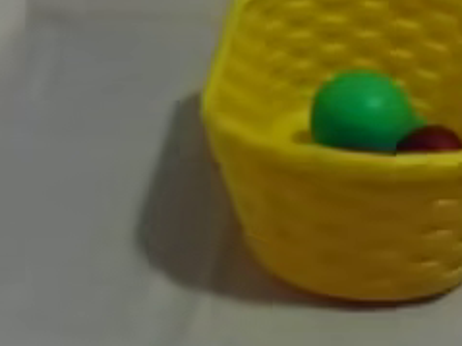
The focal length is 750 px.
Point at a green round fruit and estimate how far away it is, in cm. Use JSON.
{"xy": [364, 111], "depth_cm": 44.4}
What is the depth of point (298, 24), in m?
0.52
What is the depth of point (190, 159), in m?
0.51
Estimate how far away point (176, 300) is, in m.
0.41
